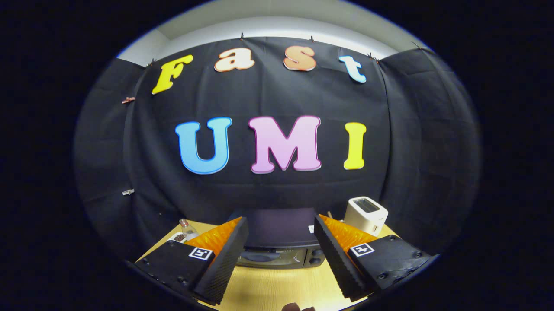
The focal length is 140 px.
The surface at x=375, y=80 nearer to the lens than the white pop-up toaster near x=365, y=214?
No.
